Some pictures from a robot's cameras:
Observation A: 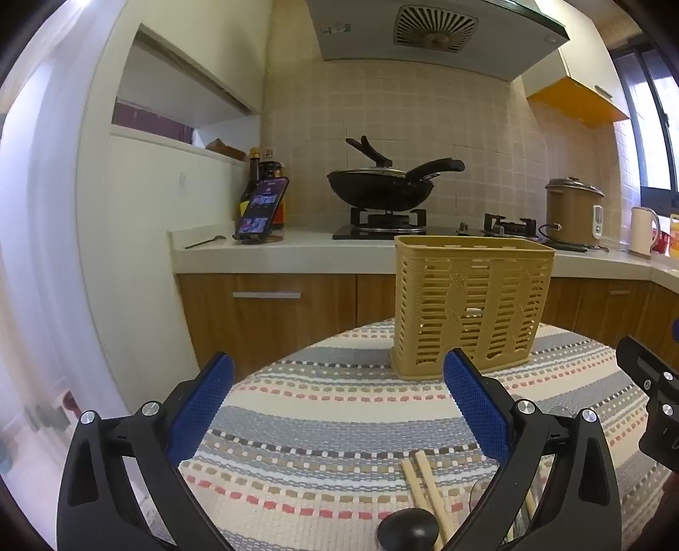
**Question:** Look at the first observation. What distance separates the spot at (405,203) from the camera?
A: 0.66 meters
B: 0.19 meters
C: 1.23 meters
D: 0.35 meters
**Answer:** A

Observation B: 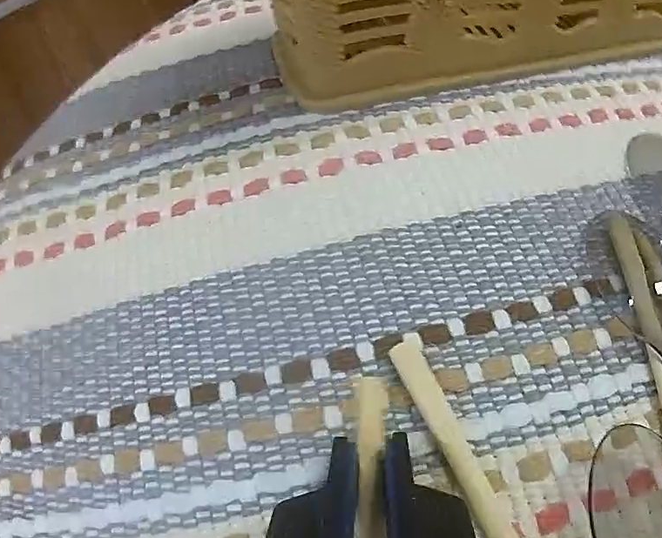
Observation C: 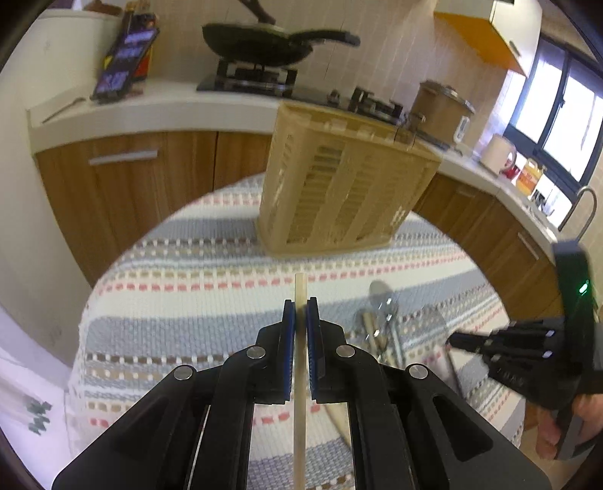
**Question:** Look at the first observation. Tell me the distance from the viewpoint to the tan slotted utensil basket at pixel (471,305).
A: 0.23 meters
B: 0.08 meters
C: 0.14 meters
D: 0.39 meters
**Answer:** A

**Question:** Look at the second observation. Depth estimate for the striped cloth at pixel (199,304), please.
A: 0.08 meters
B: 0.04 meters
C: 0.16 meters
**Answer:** C

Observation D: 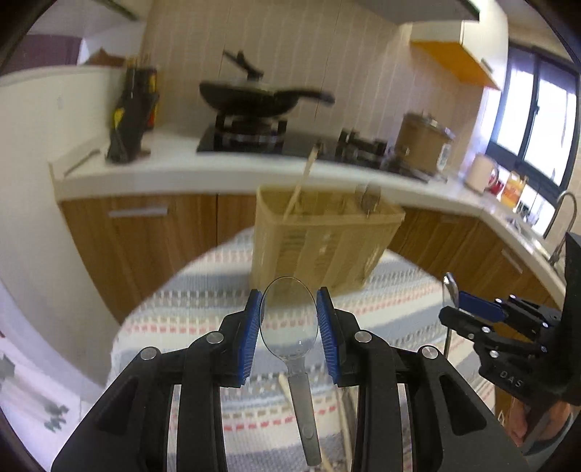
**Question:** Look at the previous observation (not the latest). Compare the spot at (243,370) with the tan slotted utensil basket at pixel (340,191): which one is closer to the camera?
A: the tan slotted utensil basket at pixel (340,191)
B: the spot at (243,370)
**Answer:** B

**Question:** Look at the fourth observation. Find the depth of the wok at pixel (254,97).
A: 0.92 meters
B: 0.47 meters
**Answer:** B

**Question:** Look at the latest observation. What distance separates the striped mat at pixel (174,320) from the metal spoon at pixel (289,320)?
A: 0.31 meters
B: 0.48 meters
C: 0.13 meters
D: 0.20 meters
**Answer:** D

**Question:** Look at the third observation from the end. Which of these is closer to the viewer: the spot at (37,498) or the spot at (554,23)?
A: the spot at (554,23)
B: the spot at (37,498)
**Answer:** B

